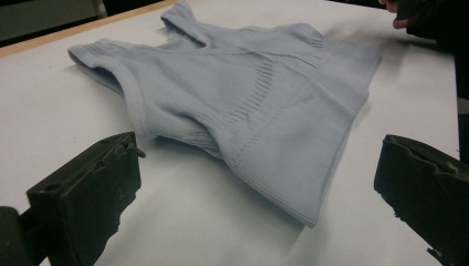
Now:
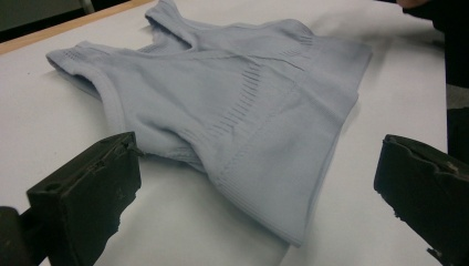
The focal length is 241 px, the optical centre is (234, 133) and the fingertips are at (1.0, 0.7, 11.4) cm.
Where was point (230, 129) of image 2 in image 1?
[245, 117]
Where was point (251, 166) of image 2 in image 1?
[266, 150]
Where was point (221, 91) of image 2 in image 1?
[236, 83]
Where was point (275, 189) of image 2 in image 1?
[289, 173]
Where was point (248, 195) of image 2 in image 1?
[263, 176]
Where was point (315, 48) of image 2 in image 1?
[326, 50]
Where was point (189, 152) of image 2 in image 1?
[205, 137]
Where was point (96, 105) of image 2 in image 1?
[113, 96]
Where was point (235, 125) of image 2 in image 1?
[249, 114]
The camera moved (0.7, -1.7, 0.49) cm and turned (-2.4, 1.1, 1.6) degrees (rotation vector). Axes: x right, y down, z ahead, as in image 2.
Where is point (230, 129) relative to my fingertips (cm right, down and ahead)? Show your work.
Same point in image 1: (245, 117)
Lens distortion: small
Without the rotation = (245, 117) rotated by (2.4, -1.1, -1.6) degrees = (240, 107)
Parallax in y = 107 − 129 = -22 px
Pixels from centre = 107 − 133 = -26 px
Depth = (focal length × move down − pixels from centre × move ahead) / parallax = (241 × (-1.7) − (-26) × 0.49) / (-22) = (-409.7 − (-12.74)) / (-22) = -396.96 / (-22) = 18.0 cm
Right of the camera = (x − centre x) × depth / focal length = (230 − 234) × 18.0 / 241 = -0.3 cm
Down from the camera = (y − centre y) × depth / focal length = (129 − 133) × 18.0 / 241 = -0.3 cm
From the fingertips = (right, down, depth) − fingertips = (-0.3, -0.3, 18.0) − (1.0, 0.7, 11.4) = (-1.3, -1.0, 6.6) cm
Between the fingers? no
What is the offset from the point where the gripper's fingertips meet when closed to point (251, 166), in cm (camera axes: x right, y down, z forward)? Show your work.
Same point in image 1: (266, 150)
Lens distortion: small
Without the rotation = (266, 150) rotated by (2.4, -1.1, -1.6) degrees = (262, 139)
Parallax in y = 139 − 166 = -27 px
Pixels from centre = 139 − 133 = 6 px
Depth = (focal length × move down − pixels from centre × move ahead) / parallax = (241 × (-1.7) − 6 × 0.49) / (-27) = (-409.7 − 2.94) / (-27) = -412.64 / (-27) = 15.3 cm
Right of the camera = (x − centre x) × depth / focal length = (251 − 234) × 15.3 / 241 = 1.1 cm
Down from the camera = (y − centre y) × depth / focal length = (166 − 133) × 15.3 / 241 = 2.1 cm
From the fingertips = (right, down, depth) − fingertips = (1.1, 2.1, 15.3) − (1.0, 0.7, 11.4) = (0.1, 1.4, 3.9) cm
Between the fingers? no
